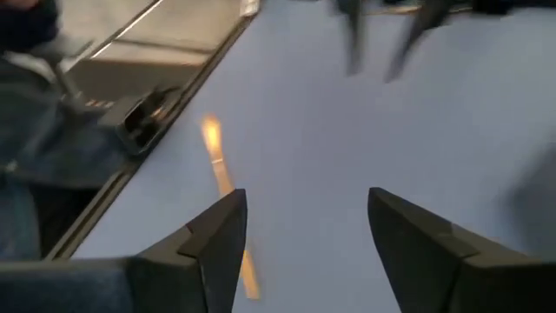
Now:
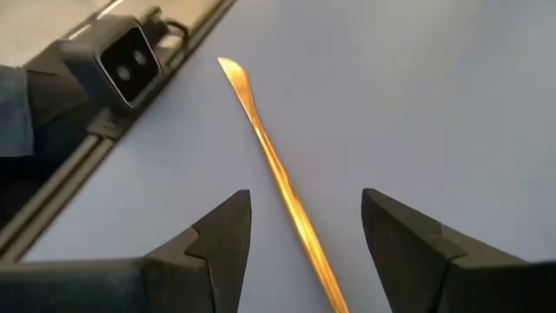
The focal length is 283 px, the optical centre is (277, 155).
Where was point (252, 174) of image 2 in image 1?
[216, 200]
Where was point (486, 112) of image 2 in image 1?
[383, 156]
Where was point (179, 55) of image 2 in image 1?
[176, 108]
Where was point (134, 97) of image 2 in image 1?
[143, 145]
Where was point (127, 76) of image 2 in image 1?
[139, 133]
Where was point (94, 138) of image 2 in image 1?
[117, 175]
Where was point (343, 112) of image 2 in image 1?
[283, 156]
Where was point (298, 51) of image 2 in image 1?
[260, 106]
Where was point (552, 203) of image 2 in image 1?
hidden
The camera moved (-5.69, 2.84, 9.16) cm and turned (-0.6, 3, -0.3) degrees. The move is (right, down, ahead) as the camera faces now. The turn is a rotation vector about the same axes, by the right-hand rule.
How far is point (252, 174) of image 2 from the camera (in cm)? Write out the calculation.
In image 1: (216, 200)
Lens distortion: small
Corrected for the turn = (216, 200) rotated by (0.6, -3, 0.3) degrees = (200, 197)
Disparity in x = 200 - 252 = -52 px
Pixels from centre = 200 - 277 = -77 px
Depth = (focal length * move right - pixels from centre * move ahead) / disparity = (283 * (-5.69) - (-77) * 9.16) / (-52) = (-1610.27 - (-705.32)) / (-52) = -904.95 / (-52) = 17.4 cm
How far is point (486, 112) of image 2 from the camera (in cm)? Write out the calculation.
In image 1: (383, 156)
Lens distortion: small
Corrected for the turn = (383, 156) rotated by (0.6, -3, 0.3) degrees = (366, 154)
Disparity in x = 366 - 486 = -120 px
Pixels from centre = 366 - 277 = 89 px
Depth = (focal length * move right - pixels from centre * move ahead) / disparity = (283 * (-5.69) - 89 * 9.16) / (-120) = (-1610.27 - 815.24) / (-120) = -2425.51 / (-120) = 20.2 cm
